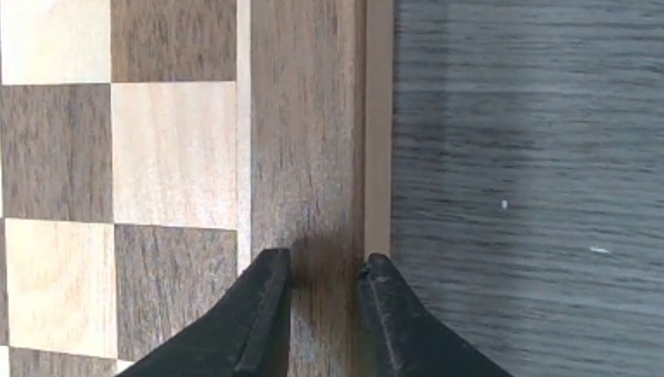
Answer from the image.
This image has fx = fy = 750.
1. What's the depth of pixel (246,312) in this frame? I need it in m.
Pixel (246,312) sits about 0.108 meters away.
2. What is the Euclidean distance between pixel (400,23) and pixel (502,248)? I need it in m.
Looks like 0.053 meters.
3. what depth is pixel (386,6) at
I need it in m.
Depth: 0.155 meters.
